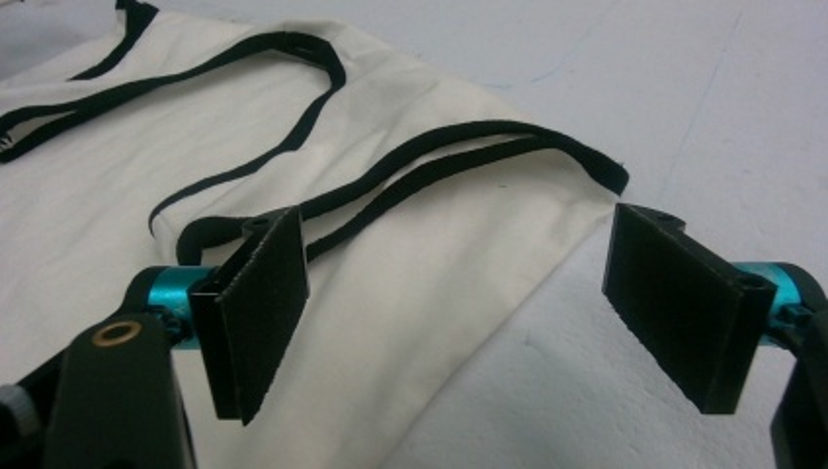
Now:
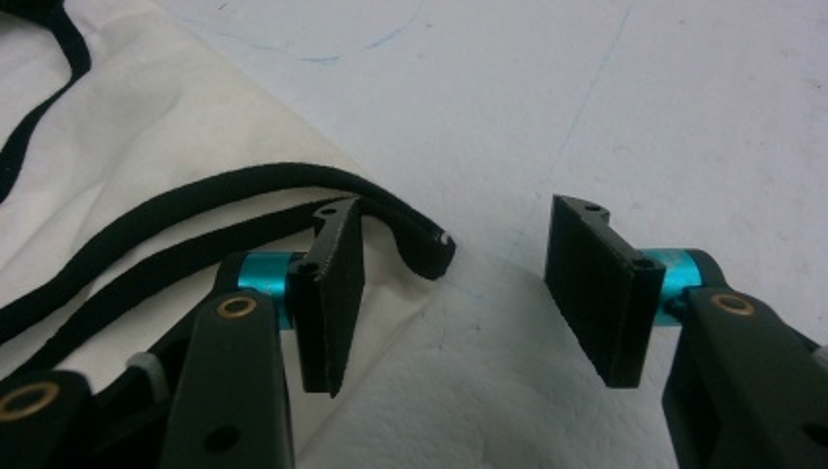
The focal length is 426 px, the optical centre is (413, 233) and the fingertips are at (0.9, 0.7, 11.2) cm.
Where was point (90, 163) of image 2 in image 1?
[358, 129]
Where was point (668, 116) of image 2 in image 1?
[759, 124]
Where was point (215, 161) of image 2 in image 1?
[467, 114]
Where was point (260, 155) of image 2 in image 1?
[494, 115]
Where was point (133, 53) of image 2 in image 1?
[390, 66]
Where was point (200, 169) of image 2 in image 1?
[457, 117]
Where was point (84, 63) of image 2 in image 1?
[342, 78]
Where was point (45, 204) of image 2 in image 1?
[327, 150]
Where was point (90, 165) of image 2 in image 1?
[358, 130]
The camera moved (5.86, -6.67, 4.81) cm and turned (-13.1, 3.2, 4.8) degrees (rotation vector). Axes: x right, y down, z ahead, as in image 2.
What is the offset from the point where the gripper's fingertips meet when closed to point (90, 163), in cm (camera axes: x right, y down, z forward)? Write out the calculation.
Same point in image 1: (358, 129)
Lens distortion: small
With the camera's turn undone = (358, 129) rotated by (13.1, -3.2, -4.8) degrees = (314, 23)
Shift in x = 314 - 90 = 224 px
Pixels from centre = 314 - 413 = -99 px
Depth = (focal length × move right - pixels from centre × move ahead) / shift = (426 × 5.86 - (-99) × 4.81) / 224 = (2496.36 - (-476.19)) / 224 = 2972.55 / 224 = 13.3 cm
Right of the camera = (x - centre x) × depth / focal length = (90 - 413) × 13.3 / 426 = -10.1 cm
Down from the camera = (y - centre y) × depth / focal length = (163 - 233) × 13.3 / 426 = -2.2 cm
Offset = (right, down, depth) - fingertips = (-10.1, -2.2, 13.3) - (0.9, 0.7, 11.2) = (-11.0, -2.9, 2.1) cm
Between the fingers? no
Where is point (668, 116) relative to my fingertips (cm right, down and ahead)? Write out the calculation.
Same point in image 1: (759, 124)
Lens distortion: small
With the camera's turn undone = (759, 124) rotated by (13.1, -3.2, -4.8) degrees = (737, -11)
Shift in y = -11 - 116 = -127 px
Pixels from centre = -11 - 233 = -244 px
Depth = (focal length × move down - pixels from centre × move ahead) / shift = (426 × (-6.67) - (-244) × 4.81) / (-127) = (-2841.42 - (-1173.64)) / (-127) = -1667.78 / (-127) = 13.1 cm
Right of the camera = (x - centre x) × depth / focal length = (668 - 413) × 13.1 / 426 = 7.8 cm
Down from the camera = (y - centre y) × depth / focal length = (116 - 233) × 13.1 / 426 = -3.6 cm
Offset = (right, down, depth) - fingertips = (7.8, -3.6, 13.1) - (0.9, 0.7, 11.2) = (6.9, -4.3, 1.9) cm
Between the fingers? no
